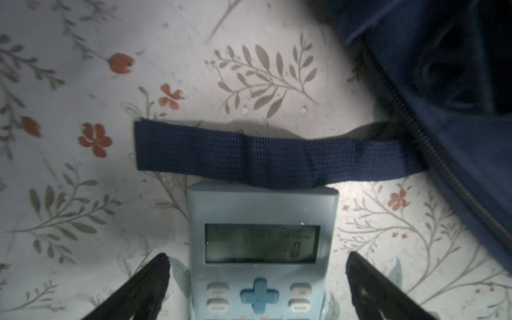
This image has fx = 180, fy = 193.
Does the zip at (431, 151) sit sideways between the light-blue calculator and the image's left edge?
Answer:
no
If the image were flipped left-to-right, on which side of the light-blue calculator would the zip at (431, 151) be, right or left?
Answer:
left
